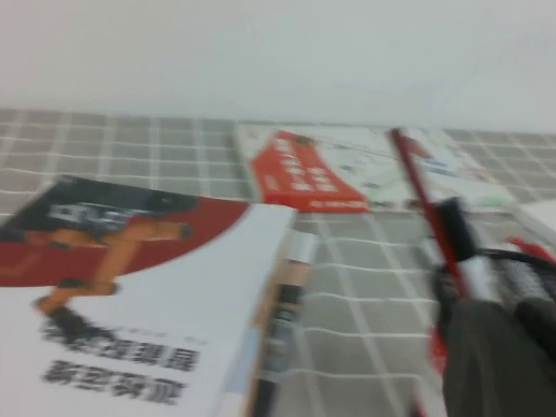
[request] Find the holder and give the pixel. Return JSON.
[reply] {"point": [535, 279]}
[request] What's the z-distance of pixel x=116, y=123 from the camera? Give it in cm. Return JSON.
[reply] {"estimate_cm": 73.4}
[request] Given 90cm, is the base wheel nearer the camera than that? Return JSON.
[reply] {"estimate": null}
